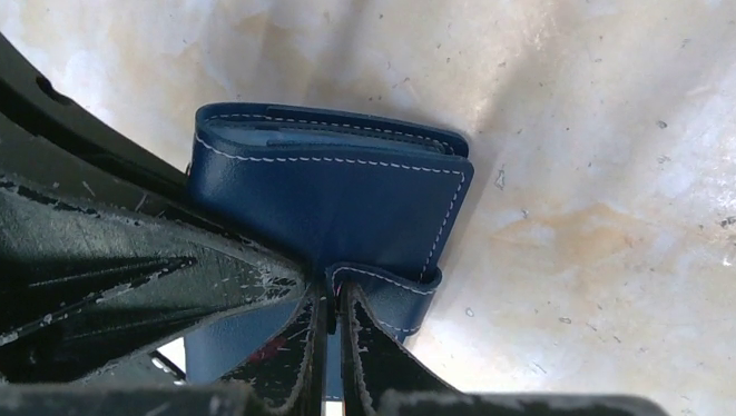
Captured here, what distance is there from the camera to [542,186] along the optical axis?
134 millimetres

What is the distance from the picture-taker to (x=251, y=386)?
0.233 feet

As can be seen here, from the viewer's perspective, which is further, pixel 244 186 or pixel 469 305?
pixel 469 305

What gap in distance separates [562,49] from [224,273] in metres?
0.103

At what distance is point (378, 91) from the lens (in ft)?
0.473

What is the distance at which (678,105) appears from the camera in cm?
11.4

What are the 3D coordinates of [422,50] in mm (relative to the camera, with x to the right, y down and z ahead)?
(15, -43, 135)

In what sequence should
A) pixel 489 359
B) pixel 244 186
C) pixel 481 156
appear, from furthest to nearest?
1. pixel 489 359
2. pixel 481 156
3. pixel 244 186

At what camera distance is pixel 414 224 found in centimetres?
13.7

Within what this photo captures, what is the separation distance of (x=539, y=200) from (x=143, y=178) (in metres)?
0.106

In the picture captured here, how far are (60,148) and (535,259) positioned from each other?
12.6cm

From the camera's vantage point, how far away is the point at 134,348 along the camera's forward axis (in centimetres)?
12.6

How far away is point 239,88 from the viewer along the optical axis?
16.5cm

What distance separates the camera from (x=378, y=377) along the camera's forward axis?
2.99 inches

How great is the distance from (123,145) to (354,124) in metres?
0.061

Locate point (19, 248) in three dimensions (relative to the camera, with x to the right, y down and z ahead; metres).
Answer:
(-0.077, 0.009, 0.102)

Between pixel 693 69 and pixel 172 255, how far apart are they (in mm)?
130

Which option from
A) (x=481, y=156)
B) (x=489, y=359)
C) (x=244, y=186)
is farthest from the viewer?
(x=489, y=359)

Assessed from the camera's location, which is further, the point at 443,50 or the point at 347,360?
the point at 443,50

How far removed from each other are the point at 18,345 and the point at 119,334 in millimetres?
23

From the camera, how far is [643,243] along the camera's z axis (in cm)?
12.8

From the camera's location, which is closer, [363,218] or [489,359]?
[363,218]

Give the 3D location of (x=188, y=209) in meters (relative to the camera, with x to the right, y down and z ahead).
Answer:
(-0.045, 0.000, 0.120)
